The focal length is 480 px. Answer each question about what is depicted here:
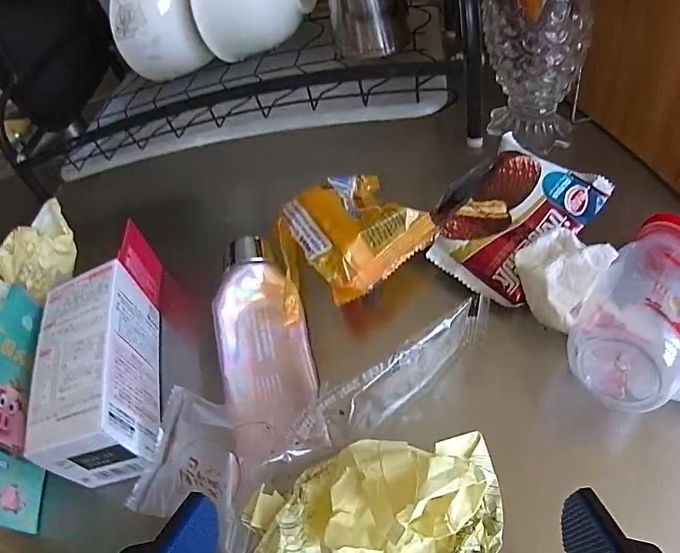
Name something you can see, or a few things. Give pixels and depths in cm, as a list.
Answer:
- red snack packet [512,228]: 25.5 cm
- orange snack packet [358,235]: 24.8 cm
- crumpled yellow wrapper [389,513]: 15.2 cm
- red cap [676,229]: 21.7 cm
- pearly pink bottle [265,336]: 25.7 cm

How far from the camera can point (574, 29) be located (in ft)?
0.81

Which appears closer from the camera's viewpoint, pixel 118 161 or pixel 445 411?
pixel 445 411

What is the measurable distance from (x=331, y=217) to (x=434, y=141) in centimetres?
14.1

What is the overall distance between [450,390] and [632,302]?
0.333 ft

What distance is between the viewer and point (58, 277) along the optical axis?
1.080 ft

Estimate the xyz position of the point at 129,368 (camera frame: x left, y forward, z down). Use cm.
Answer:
(11.5, 23.6, 4.5)

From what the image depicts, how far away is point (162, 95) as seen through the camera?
0.44 meters

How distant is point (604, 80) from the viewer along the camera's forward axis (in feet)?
1.01

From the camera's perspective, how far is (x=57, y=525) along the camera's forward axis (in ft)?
0.74

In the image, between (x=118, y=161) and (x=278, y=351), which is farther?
(x=118, y=161)

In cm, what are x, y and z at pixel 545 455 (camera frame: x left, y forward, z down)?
(-9.8, 19.9, 8.2)

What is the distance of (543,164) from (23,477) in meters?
0.37

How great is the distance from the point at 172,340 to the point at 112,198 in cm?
19.6

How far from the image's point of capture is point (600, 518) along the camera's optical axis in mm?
80

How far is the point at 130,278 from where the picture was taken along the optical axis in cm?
27.1

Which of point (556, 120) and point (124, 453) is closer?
point (124, 453)

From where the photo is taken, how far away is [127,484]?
23.3 cm
